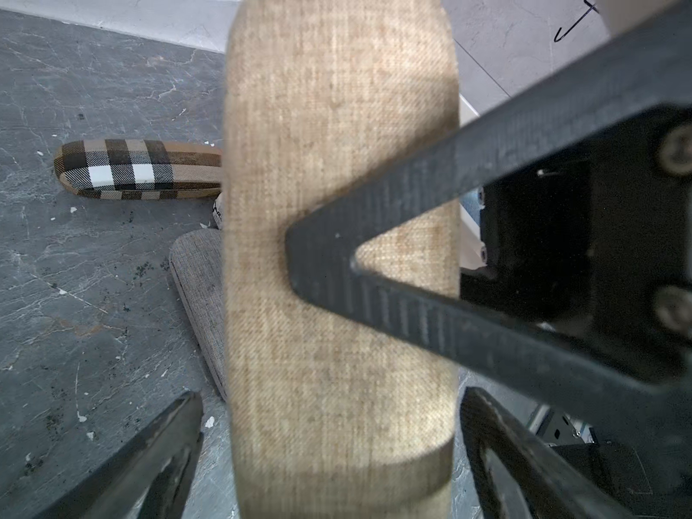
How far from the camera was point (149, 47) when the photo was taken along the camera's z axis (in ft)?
1.336

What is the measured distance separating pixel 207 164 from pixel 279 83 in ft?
0.955

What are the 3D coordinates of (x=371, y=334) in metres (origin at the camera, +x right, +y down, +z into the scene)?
(0.006, 0.016, 0.068)

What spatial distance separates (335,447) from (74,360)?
24.3 centimetres

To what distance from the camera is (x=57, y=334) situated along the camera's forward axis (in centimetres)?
21.0

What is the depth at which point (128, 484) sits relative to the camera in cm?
6.1

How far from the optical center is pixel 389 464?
7.2 centimetres

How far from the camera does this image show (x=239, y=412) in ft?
0.238

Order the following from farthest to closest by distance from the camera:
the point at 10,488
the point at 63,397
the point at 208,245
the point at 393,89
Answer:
the point at 208,245, the point at 63,397, the point at 10,488, the point at 393,89

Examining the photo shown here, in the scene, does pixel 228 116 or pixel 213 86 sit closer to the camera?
pixel 228 116

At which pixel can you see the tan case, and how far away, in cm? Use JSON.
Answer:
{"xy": [334, 381], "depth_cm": 7.0}

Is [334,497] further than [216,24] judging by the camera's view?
No

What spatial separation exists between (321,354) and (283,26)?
0.232ft

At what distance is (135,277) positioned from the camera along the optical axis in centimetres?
25.5

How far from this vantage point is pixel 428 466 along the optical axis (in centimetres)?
7.5

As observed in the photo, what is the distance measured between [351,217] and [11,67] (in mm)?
467

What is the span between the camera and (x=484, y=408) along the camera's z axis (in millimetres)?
87

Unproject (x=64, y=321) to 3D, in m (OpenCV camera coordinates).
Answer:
(-0.218, 0.045, 0.215)
